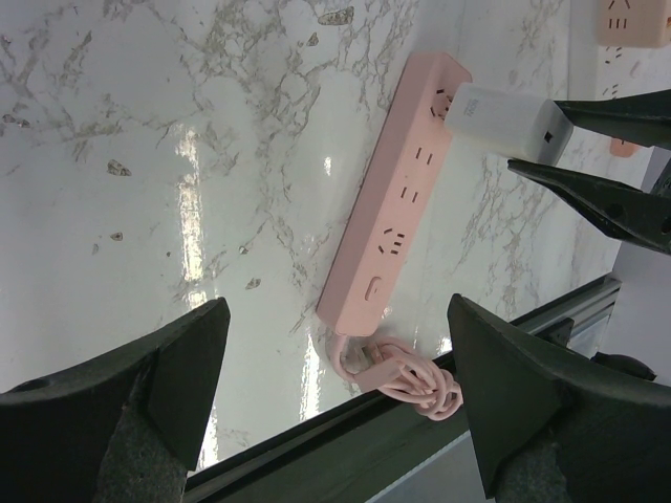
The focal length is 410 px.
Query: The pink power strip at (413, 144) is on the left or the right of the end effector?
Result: right
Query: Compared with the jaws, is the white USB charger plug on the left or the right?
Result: right
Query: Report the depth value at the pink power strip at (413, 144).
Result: 27.0 centimeters
